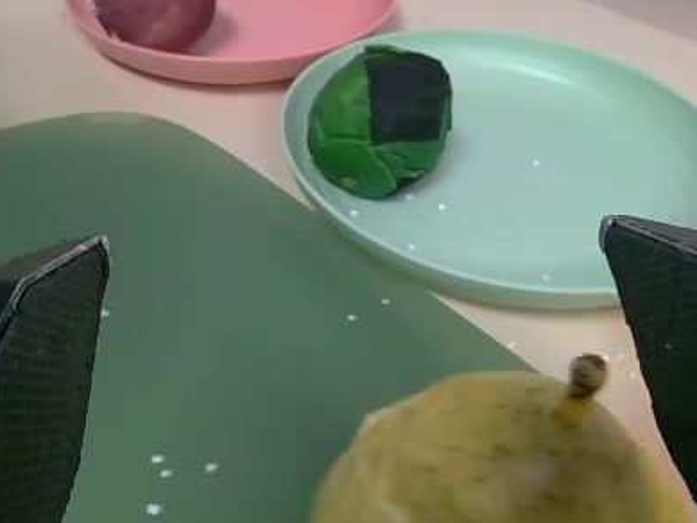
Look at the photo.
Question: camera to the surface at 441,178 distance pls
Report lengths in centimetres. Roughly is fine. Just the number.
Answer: 31

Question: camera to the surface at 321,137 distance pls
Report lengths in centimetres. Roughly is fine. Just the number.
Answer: 28

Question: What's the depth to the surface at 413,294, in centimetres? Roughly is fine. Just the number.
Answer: 25

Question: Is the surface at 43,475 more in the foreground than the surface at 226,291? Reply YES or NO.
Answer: YES

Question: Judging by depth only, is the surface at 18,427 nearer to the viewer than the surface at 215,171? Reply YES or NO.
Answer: YES

